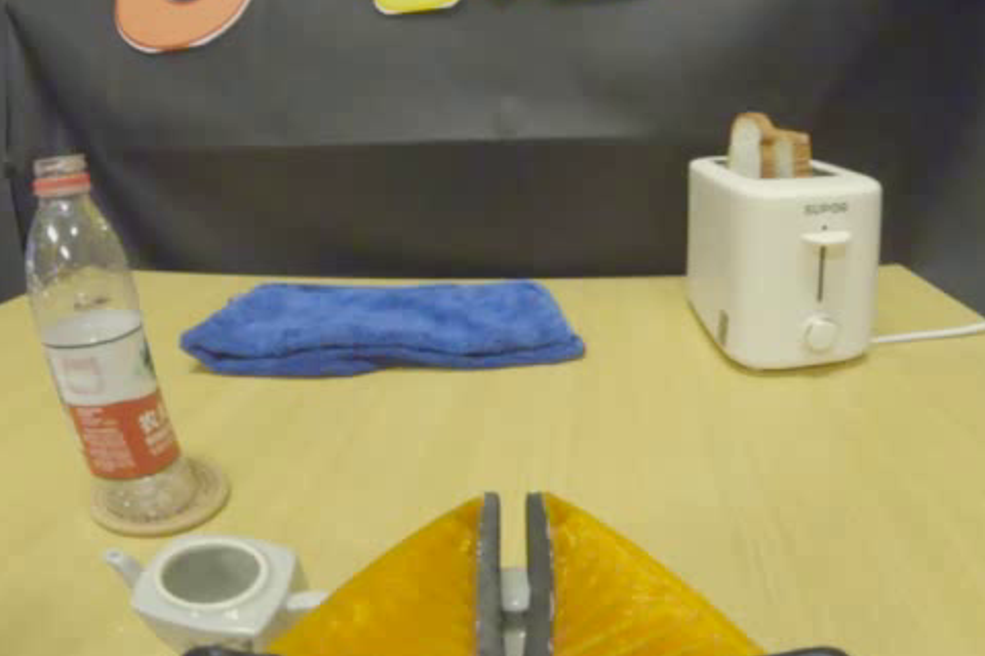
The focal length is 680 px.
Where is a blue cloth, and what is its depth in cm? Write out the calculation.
Location: (458, 324)
Edge pixels: (189, 330), (567, 327)
Apparent size = √((567 − 189)² + (330 − 327)²) = 378 px
Real size ≈ 33.5 cm
Depth = focal length × real size / apparent size = 680 × 33.5 / 378 = 60.3 cm
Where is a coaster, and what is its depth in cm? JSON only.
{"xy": [212, 495], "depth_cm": 34.3}
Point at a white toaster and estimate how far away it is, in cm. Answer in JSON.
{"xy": [786, 232], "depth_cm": 46.0}
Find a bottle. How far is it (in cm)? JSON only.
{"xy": [74, 253], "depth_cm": 26.6}
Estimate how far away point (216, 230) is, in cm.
87.3
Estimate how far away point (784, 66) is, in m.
0.63
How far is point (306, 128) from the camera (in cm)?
79.2
